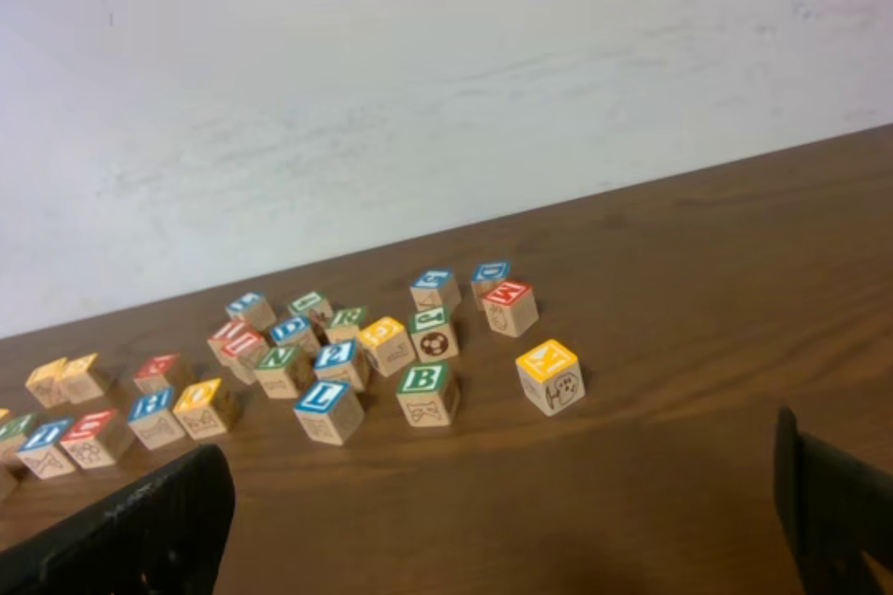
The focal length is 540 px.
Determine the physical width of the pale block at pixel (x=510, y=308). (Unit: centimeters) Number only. 3.7
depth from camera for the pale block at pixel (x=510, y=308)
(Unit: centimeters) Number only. 40.1
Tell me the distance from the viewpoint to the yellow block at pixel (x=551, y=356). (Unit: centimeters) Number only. 33.3
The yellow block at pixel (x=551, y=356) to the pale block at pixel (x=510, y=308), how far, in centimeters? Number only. 7.7
